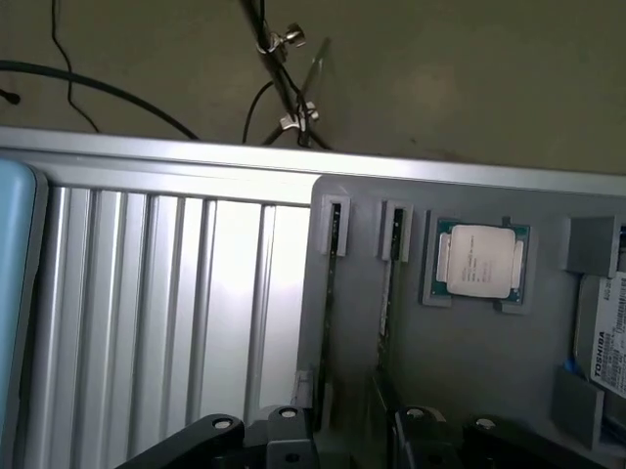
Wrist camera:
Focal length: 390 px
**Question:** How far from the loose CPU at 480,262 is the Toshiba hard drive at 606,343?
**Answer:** Roughly 7.5 cm.

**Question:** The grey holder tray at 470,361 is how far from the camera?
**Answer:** Roughly 24.1 cm.

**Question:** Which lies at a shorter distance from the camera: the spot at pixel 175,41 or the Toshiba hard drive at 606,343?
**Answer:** The Toshiba hard drive at 606,343.

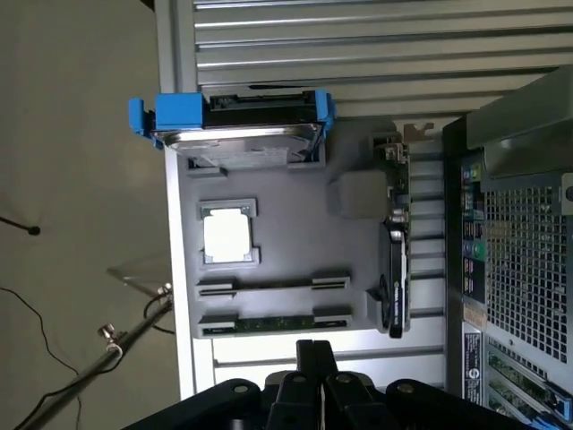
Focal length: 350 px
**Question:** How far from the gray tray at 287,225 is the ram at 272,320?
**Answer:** Roughly 9.5 cm.

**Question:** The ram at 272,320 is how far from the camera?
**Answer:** Roughly 34.7 cm.

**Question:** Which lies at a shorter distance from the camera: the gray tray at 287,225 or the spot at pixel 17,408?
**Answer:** The gray tray at 287,225.

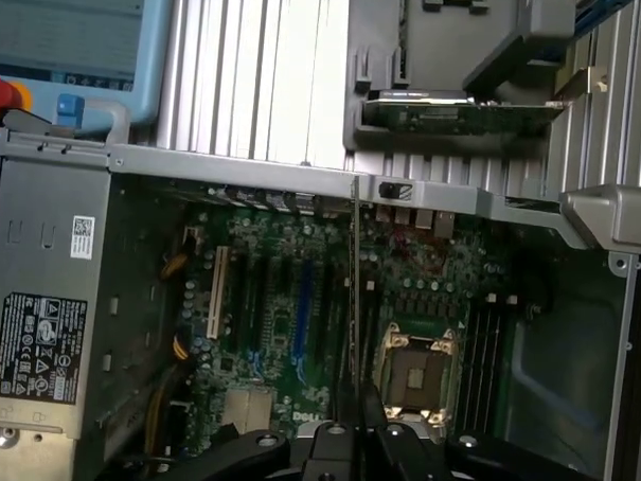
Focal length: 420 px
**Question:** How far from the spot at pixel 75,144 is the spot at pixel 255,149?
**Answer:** Roughly 18.9 cm.

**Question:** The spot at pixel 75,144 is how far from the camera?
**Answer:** Roughly 25.1 cm.

